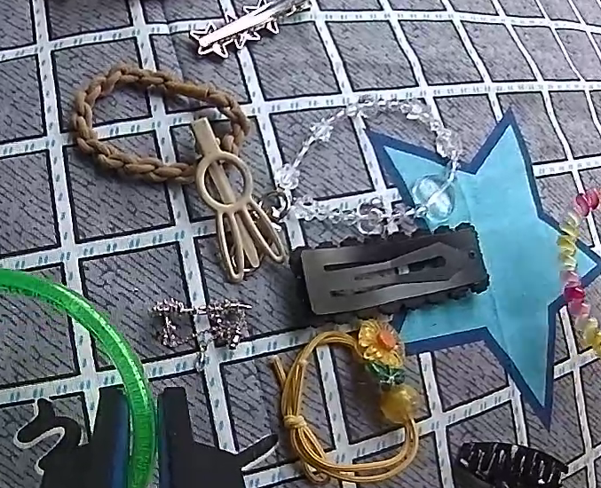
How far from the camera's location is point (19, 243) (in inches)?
6.46

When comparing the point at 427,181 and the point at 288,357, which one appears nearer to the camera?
the point at 288,357

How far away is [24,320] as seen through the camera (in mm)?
159

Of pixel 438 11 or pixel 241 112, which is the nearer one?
pixel 241 112

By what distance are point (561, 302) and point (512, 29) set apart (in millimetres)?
146

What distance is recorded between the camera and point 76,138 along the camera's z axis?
0.179m

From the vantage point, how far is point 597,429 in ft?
0.710

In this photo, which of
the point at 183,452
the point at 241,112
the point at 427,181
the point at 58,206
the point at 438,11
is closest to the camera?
the point at 183,452

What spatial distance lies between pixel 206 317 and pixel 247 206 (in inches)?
1.57

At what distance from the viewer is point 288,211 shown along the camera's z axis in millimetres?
197

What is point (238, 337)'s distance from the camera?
173 millimetres

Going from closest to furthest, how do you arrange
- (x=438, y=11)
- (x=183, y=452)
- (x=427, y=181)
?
1. (x=183, y=452)
2. (x=427, y=181)
3. (x=438, y=11)

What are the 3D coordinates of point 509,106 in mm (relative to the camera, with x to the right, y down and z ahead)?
(106, -65, 251)

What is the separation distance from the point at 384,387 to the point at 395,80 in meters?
0.130

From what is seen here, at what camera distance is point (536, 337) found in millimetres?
217

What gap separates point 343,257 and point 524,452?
0.099m

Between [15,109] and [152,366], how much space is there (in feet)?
0.352

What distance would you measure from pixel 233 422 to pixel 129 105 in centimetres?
11.9

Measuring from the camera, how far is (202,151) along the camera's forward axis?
0.593 feet

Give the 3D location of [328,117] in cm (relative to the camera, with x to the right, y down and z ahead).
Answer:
(1.2, -4.9, 21.0)

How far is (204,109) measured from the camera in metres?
0.200

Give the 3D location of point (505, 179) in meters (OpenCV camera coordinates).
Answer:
(0.094, -0.029, 0.235)

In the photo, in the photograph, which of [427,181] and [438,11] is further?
[438,11]
